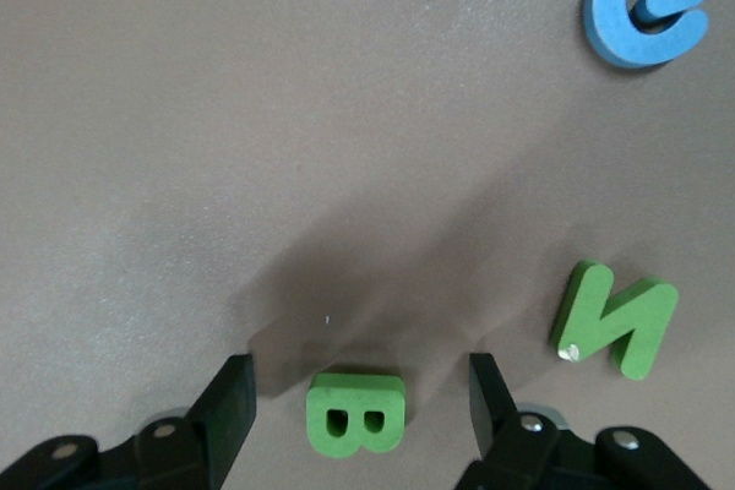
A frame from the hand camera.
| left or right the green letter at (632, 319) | right |
